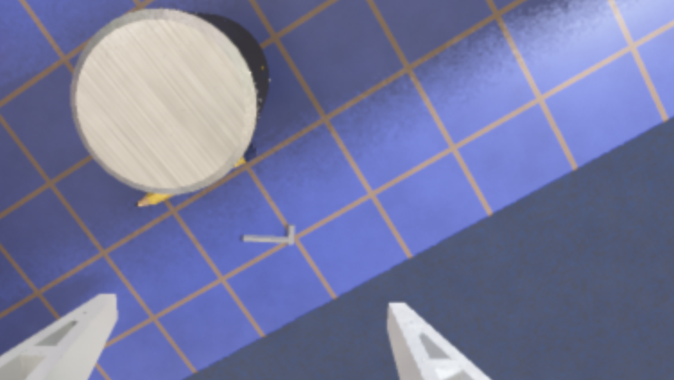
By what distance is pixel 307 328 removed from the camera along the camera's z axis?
4.256 feet

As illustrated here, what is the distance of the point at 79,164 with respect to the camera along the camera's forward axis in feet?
0.977

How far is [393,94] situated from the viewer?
0.301 meters

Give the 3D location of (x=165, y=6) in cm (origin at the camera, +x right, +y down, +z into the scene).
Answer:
(-9.9, -10.7, 27.3)

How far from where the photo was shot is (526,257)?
1.278 metres

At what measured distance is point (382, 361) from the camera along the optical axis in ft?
4.408

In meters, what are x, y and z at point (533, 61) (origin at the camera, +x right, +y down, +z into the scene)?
(0.113, -0.076, 0.302)

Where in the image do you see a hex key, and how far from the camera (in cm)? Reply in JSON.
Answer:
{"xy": [273, 239], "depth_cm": 32.1}

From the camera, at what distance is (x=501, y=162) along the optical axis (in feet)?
1.051

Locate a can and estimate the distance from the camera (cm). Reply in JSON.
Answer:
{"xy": [169, 97], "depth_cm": 18.3}

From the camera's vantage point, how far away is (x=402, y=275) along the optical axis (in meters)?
1.268

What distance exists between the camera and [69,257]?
12.50 inches
